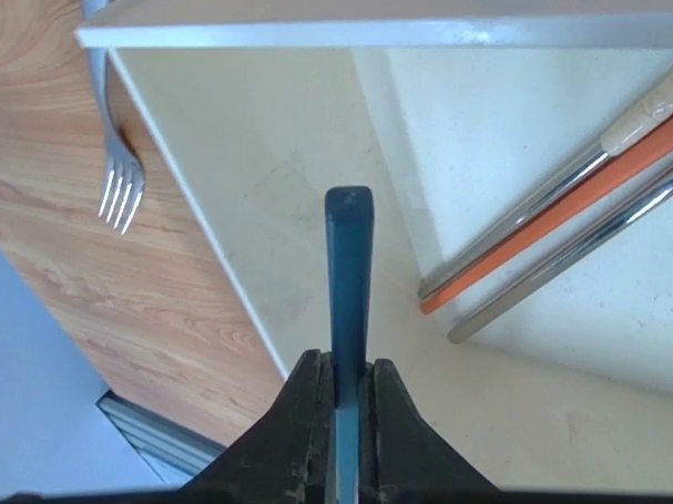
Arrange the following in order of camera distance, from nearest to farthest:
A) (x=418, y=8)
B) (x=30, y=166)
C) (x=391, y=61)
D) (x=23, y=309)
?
(x=418, y=8)
(x=391, y=61)
(x=30, y=166)
(x=23, y=309)

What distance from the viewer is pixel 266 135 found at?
0.628 feet

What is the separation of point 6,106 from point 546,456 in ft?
1.057

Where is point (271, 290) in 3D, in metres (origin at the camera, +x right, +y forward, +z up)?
(-0.019, 0.206, -0.011)

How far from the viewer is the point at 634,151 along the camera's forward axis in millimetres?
174

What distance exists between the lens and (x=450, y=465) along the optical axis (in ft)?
0.285

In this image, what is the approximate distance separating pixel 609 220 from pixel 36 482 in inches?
26.92

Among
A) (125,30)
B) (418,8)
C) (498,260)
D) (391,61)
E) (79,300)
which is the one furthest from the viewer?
(79,300)

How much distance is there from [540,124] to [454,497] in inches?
6.52

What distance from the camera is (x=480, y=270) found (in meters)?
0.232

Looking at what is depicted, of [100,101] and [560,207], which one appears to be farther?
[100,101]

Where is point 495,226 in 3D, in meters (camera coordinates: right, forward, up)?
(0.049, 0.220, 0.008)

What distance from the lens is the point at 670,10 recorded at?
3.16 inches

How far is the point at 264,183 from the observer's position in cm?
19.4

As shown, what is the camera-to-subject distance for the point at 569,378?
0.239 meters

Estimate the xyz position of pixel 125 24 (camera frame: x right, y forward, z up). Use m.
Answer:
(-0.040, 0.139, 0.043)

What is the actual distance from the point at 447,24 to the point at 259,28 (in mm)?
34

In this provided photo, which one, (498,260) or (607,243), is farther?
(498,260)

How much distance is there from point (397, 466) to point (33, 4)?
0.281 meters

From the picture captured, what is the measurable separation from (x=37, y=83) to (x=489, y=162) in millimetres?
239

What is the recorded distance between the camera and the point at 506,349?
0.257 metres

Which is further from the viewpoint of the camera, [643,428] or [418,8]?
[643,428]

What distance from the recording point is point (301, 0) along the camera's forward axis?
12.1 centimetres
